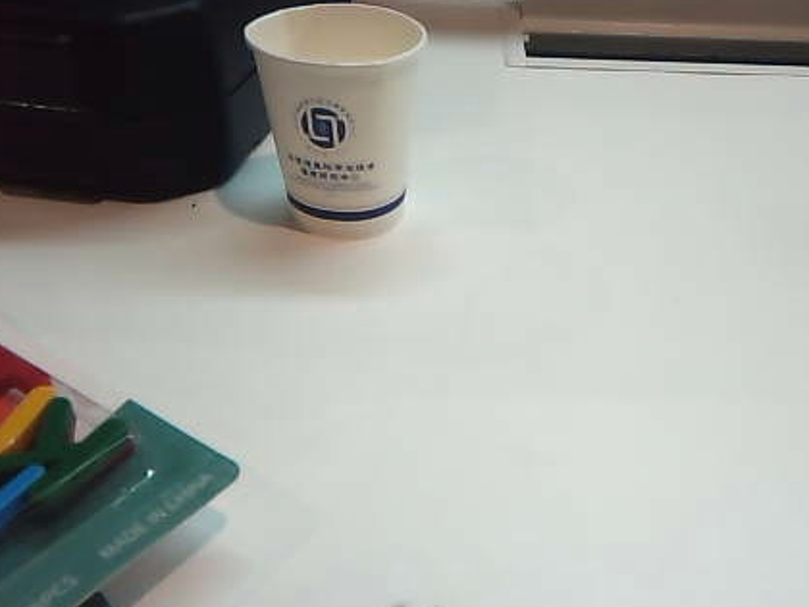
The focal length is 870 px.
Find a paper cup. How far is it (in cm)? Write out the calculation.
Pixel: (357, 170)
Edges: (336, 4), (336, 236)
Size in pixels = 236 - 4 = 232 px
Actual size ≈ 10.3 cm
Distance from the camera = focal length * actual size / size in pixels = 870 * 10.3 / 232 = 38.6 cm
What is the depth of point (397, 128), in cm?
37.1
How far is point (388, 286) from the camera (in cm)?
36.6
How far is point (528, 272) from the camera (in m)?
0.379
